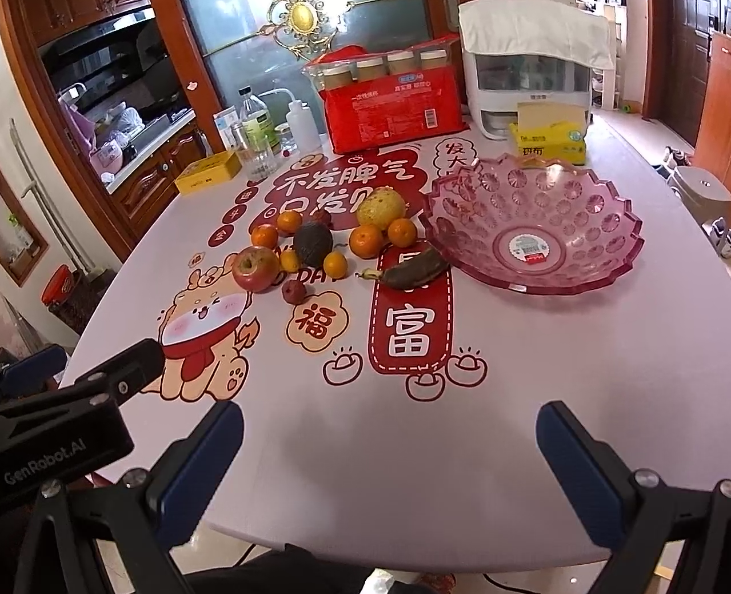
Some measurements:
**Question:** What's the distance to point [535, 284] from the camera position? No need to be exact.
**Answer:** 302mm

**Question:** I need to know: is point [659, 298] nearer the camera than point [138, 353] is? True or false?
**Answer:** false

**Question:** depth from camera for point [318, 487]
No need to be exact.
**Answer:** 293mm

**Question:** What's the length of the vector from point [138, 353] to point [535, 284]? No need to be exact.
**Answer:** 315mm

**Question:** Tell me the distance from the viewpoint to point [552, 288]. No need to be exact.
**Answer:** 291mm

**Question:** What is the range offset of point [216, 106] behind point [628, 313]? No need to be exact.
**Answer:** 495mm

